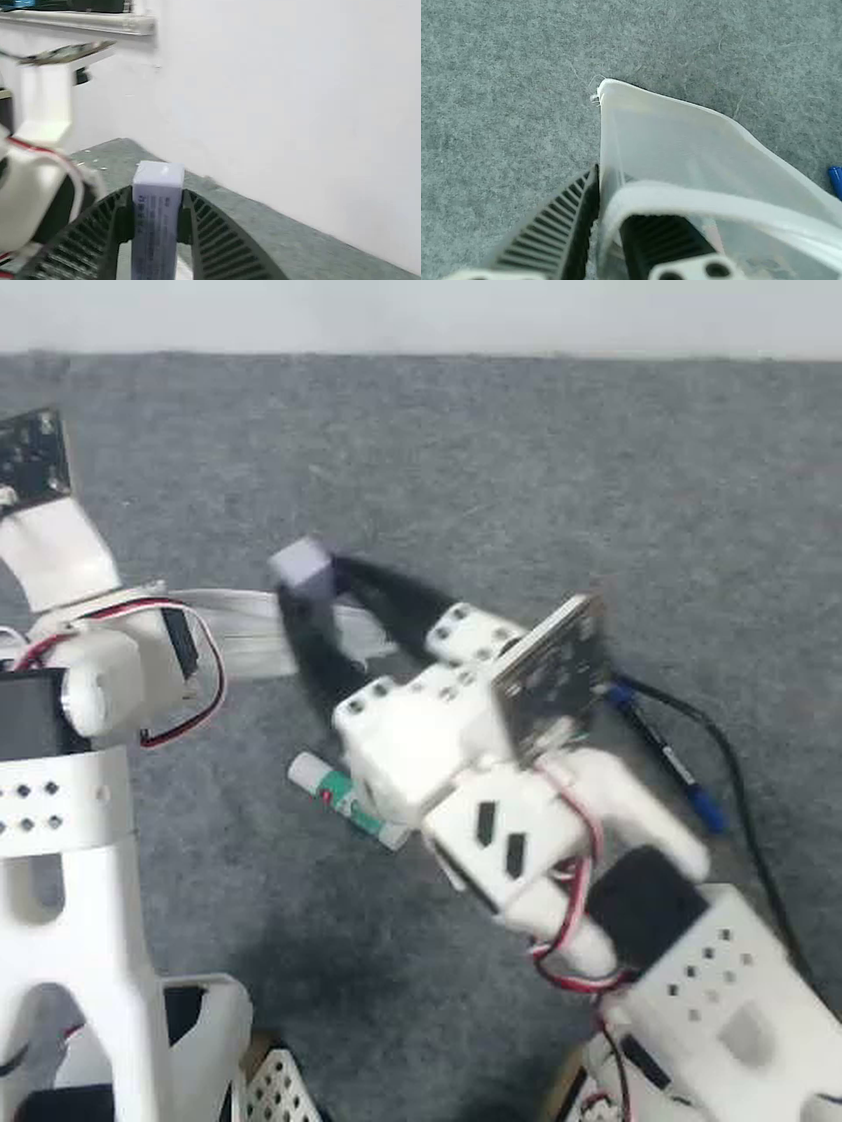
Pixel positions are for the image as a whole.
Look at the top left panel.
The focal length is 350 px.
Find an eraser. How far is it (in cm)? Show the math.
Pixel: (156, 242)
Edges: (135, 235), (176, 239)
Apparent size = √((176 - 135)² + (239 - 235)²) = 41 px
True size ≈ 1.4 cm
Depth = focal length × true size / apparent size = 350 × 1.4 / 41 = 12.0 cm
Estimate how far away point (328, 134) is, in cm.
48.4
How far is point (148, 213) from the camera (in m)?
0.119
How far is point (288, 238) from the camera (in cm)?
50.7
